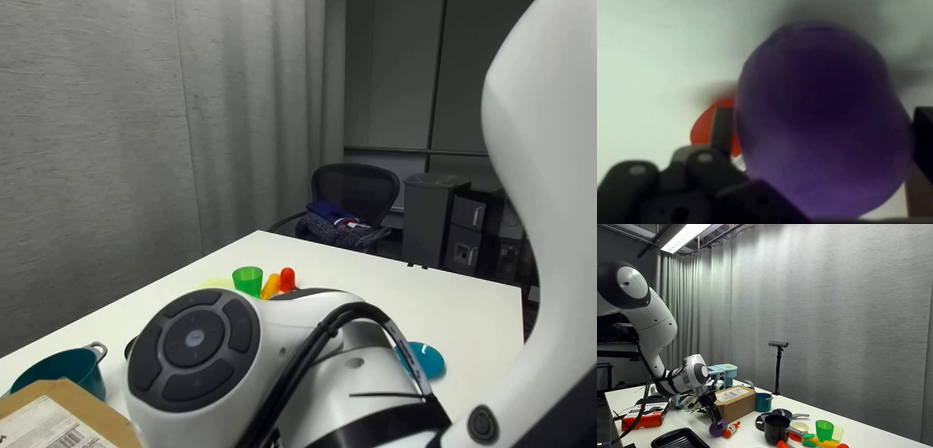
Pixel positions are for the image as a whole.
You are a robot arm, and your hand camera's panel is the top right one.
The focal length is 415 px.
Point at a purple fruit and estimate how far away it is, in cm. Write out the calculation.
Pixel: (822, 113)
Endpoints: (743, 156), (894, 89)
Apparent span = sqrt((894 - 743)**2 + (156 - 89)**2) = 165 px
Real span ~ 6.1 cm
Depth = focal length * real span / apparent span = 415 * 6.1 / 165 = 15.3 cm
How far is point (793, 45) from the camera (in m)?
0.149
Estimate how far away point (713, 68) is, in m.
0.207
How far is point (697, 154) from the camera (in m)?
0.121
